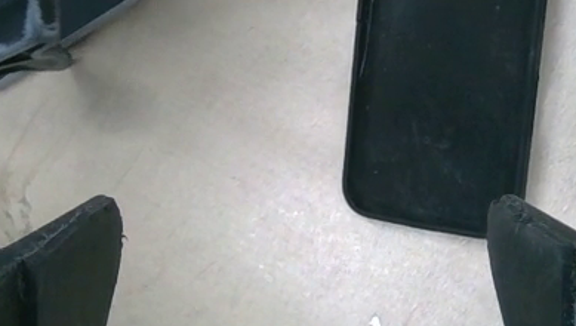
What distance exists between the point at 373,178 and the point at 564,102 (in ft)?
0.274

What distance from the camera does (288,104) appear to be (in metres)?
0.302

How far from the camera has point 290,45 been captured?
0.300m

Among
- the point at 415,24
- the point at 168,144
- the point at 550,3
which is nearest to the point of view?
the point at 550,3

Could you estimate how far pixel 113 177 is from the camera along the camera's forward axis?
0.360 m

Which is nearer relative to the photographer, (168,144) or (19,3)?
(19,3)

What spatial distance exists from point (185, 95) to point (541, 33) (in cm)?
17.7

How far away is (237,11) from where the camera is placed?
1.033 feet

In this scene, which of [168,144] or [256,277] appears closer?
[256,277]

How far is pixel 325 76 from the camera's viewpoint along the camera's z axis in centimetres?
29.2

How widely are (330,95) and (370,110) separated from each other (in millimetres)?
22

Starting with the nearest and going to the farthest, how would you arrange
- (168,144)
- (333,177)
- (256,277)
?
(333,177), (256,277), (168,144)

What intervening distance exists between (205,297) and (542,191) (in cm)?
17.3

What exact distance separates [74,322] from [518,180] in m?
0.180

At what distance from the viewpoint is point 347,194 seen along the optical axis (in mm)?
277

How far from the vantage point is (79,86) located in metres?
0.372

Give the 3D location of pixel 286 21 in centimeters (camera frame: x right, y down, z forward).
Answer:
(-0.1, -6.6, 30.1)

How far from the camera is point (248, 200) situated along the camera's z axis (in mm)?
315

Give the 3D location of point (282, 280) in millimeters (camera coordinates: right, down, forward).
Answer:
(-3, 56, 307)

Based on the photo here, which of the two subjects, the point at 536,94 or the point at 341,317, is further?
the point at 341,317

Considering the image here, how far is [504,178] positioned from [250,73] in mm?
130

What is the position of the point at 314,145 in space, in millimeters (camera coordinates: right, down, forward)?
(12, -8, 296)

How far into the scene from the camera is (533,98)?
0.795 ft
